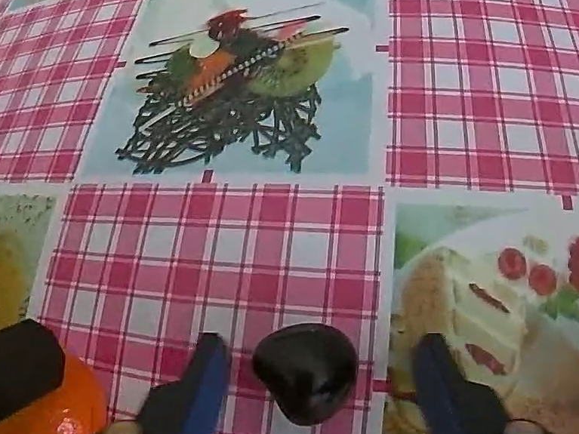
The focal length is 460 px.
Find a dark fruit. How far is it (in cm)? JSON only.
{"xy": [306, 383], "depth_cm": 10.7}
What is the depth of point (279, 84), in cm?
17.0
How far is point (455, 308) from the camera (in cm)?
12.9
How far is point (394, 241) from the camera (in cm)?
13.9
